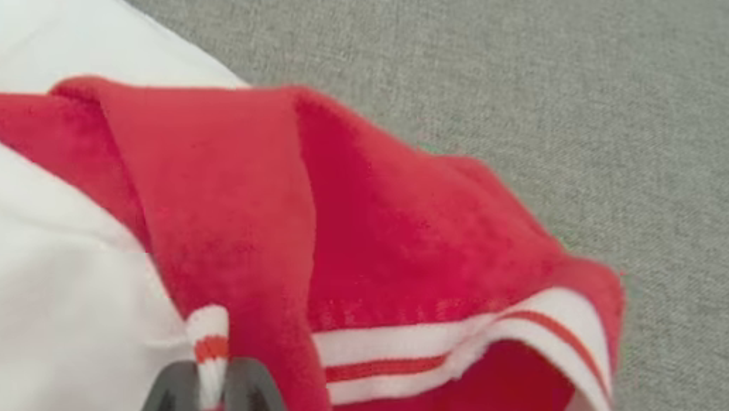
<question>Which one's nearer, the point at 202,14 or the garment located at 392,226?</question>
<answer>the garment located at 392,226</answer>
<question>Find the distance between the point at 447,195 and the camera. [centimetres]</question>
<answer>15.1 centimetres</answer>
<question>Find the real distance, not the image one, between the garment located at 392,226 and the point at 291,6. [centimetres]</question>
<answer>9.8 centimetres</answer>
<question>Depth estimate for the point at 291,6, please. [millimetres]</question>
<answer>217 millimetres</answer>
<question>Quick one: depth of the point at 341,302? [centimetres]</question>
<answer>14.1 centimetres</answer>
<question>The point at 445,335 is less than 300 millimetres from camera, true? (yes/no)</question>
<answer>yes</answer>
